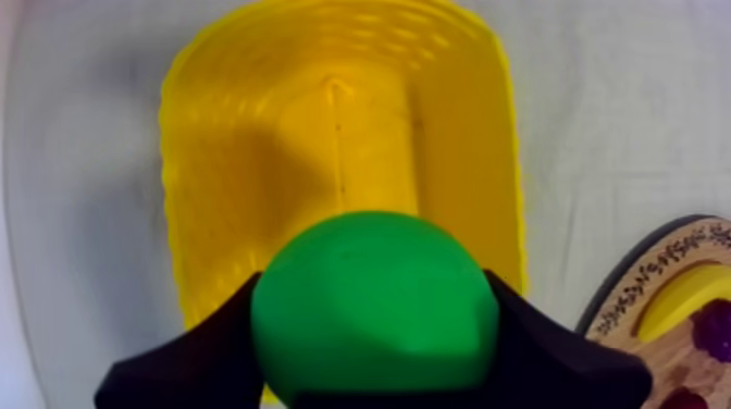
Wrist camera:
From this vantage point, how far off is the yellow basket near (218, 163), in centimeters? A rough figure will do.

Depth: 25 centimeters.

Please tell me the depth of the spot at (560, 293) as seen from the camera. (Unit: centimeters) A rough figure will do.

The camera is 34 centimeters from the spot at (560, 293).

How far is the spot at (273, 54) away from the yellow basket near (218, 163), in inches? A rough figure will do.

Straight line: 3 inches.

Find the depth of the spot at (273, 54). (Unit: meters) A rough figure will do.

The camera is 0.26 meters from the spot at (273, 54).

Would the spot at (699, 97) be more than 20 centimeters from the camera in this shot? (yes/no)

Yes

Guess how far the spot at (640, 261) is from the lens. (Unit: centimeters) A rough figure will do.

The depth is 32 centimeters.

